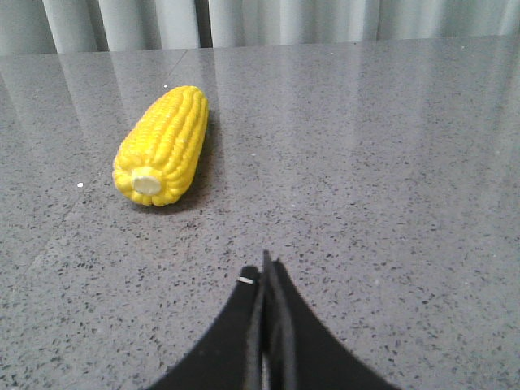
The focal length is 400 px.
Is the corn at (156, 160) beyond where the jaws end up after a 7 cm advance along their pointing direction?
Yes
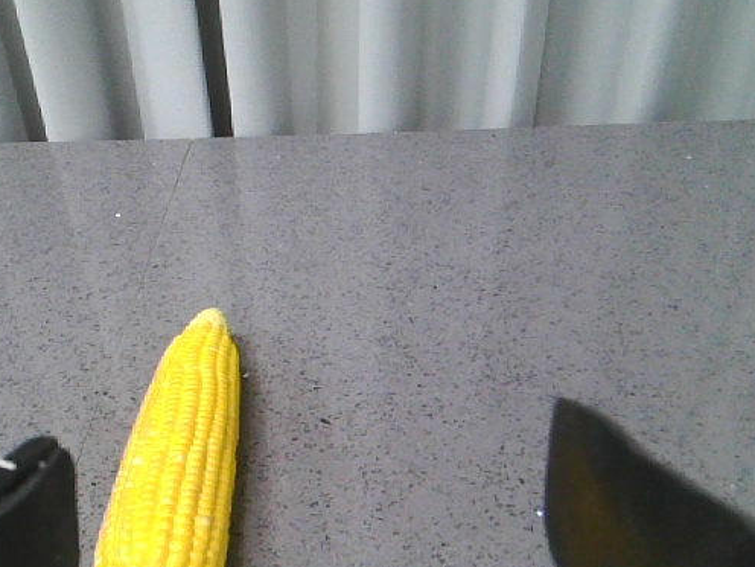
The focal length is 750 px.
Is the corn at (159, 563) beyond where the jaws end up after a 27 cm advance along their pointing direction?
No
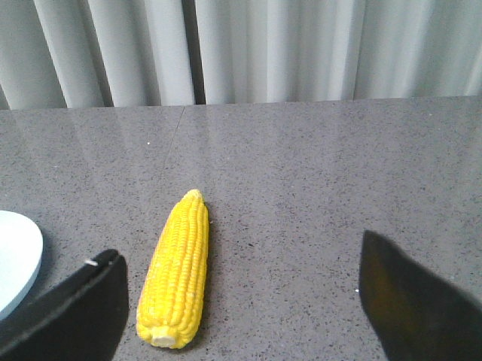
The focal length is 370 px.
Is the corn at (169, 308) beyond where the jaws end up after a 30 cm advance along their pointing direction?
No
